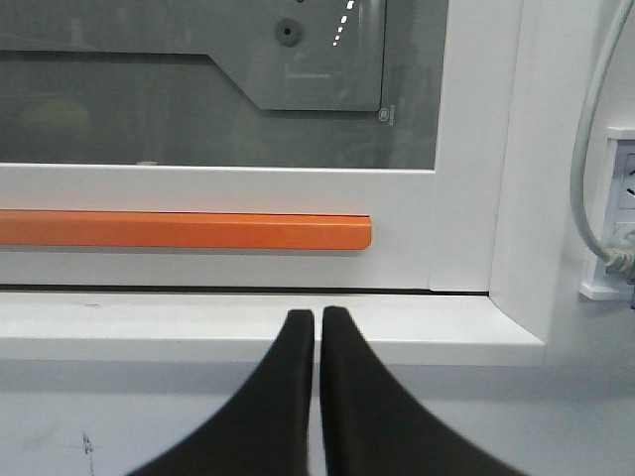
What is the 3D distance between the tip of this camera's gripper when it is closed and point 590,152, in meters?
0.298

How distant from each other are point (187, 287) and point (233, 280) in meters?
0.043

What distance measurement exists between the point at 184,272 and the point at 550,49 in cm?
34.7

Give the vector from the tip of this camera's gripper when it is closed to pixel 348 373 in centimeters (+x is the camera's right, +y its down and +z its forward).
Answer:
(0.5, -0.3, -3.4)

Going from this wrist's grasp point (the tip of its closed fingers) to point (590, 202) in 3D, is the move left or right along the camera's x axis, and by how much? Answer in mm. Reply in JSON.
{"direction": "right", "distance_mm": 192}

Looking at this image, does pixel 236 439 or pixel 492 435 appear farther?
pixel 492 435

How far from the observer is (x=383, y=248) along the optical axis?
441 millimetres

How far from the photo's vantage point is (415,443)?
66 mm

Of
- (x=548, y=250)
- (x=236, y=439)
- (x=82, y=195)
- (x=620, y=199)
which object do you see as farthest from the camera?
(x=82, y=195)

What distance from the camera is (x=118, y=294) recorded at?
1.440 feet

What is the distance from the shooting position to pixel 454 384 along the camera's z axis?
0.405 metres

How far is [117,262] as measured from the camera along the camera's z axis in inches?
17.23

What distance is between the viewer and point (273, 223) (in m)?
0.416

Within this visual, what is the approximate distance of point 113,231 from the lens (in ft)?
1.346

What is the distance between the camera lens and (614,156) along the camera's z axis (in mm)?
331

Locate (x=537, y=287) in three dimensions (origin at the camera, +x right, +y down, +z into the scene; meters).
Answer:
(0.177, 0.052, 0.398)

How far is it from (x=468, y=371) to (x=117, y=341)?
11.08 inches

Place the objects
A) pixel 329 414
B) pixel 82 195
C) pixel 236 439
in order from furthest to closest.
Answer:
pixel 82 195 → pixel 329 414 → pixel 236 439

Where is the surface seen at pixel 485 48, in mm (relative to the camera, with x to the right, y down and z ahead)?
(134, -140, 394)

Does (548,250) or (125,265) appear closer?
(548,250)

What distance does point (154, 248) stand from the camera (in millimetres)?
429

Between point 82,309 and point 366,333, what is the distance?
23.8 cm

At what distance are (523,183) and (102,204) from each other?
13.91 inches

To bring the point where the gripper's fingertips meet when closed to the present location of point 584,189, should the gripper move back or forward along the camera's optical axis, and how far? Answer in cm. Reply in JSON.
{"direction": "forward", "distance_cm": 22.6}

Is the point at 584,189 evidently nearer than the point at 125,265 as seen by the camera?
Yes

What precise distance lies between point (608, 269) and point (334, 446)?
330 mm

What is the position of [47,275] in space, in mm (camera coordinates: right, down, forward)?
(-238, 46, 436)
